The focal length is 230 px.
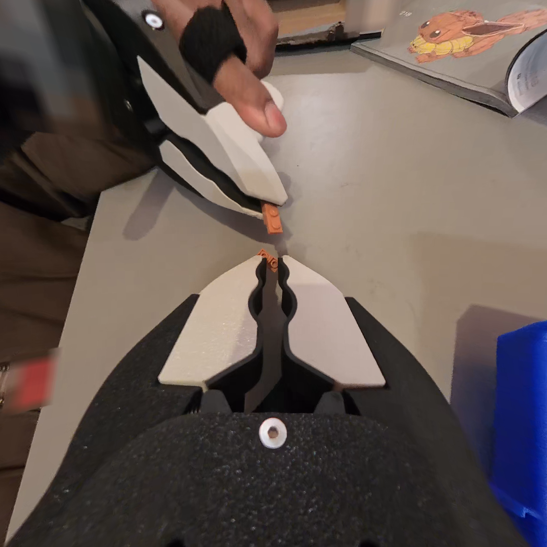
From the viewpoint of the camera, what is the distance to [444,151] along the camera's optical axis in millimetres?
190

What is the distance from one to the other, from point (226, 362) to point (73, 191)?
1.172ft

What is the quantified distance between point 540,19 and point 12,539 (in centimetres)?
44.3

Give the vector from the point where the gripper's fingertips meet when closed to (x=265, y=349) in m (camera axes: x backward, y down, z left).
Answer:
(-0.018, 0.063, 0.005)

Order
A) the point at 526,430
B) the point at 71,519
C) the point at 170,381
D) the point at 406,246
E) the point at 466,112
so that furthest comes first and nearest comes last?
the point at 466,112, the point at 406,246, the point at 526,430, the point at 170,381, the point at 71,519

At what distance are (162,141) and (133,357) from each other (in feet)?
0.45

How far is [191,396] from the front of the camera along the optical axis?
0.06 meters

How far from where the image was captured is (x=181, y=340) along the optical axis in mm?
75

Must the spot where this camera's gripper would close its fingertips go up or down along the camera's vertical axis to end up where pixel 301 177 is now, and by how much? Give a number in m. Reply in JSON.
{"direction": "up", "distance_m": 0.082}

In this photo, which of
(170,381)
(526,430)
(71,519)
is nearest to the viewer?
(71,519)

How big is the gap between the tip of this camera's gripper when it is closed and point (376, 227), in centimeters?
9.2

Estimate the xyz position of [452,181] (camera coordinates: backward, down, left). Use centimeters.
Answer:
(-17.8, -7.2, -13.9)

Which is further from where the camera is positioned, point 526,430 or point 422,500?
point 526,430

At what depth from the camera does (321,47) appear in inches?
11.51

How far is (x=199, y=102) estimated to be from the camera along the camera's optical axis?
0.10 metres

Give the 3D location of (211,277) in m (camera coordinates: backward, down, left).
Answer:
(-0.198, 0.003, 0.053)

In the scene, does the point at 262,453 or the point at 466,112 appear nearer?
the point at 262,453

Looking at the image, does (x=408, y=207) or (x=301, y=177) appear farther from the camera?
(x=301, y=177)

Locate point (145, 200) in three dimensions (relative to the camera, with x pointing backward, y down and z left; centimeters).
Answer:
(-25.8, -8.2, 14.4)

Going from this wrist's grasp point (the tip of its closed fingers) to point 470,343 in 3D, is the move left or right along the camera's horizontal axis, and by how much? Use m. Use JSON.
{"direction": "right", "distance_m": 0.117}

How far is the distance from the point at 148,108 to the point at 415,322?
21.1 cm

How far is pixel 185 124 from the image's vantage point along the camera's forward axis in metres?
0.12

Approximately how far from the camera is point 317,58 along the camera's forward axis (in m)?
0.28

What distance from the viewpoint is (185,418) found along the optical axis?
52 mm

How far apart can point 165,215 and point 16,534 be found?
0.781 feet

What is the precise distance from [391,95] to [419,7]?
0.493 ft

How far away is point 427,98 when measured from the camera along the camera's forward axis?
8.56 inches
